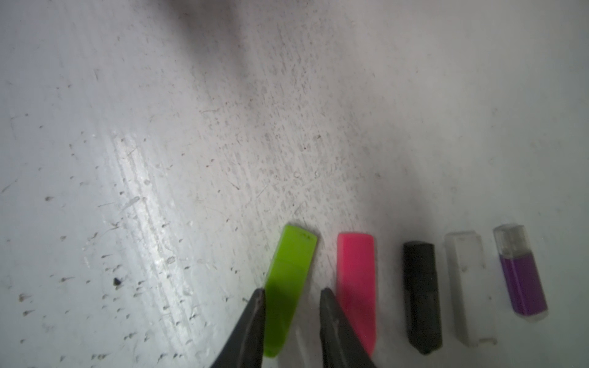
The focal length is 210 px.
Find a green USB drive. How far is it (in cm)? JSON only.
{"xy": [289, 269], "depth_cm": 10.2}
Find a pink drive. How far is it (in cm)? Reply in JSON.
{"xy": [356, 275], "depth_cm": 10.8}
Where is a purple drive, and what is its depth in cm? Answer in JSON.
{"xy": [518, 263], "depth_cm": 12.1}
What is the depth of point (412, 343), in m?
0.11
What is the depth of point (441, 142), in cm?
13.1
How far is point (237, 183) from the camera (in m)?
0.11
